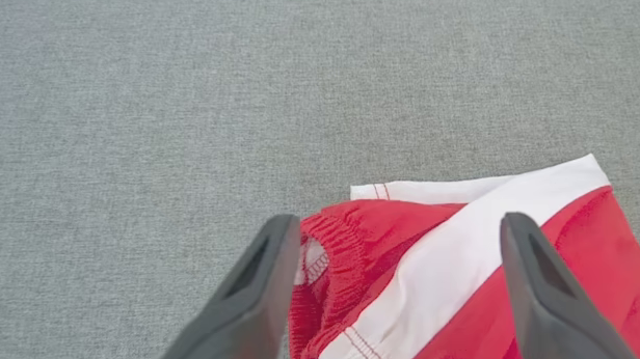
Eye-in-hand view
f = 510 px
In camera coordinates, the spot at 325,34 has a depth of 29.8 cm.
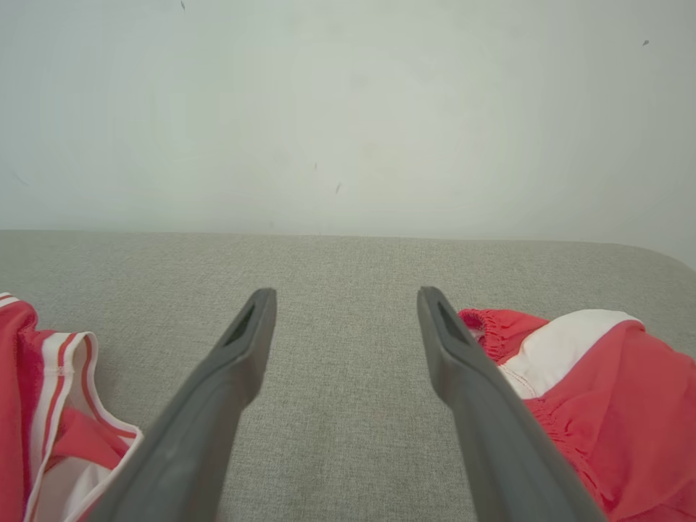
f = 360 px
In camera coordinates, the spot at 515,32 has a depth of 40.1 cm.
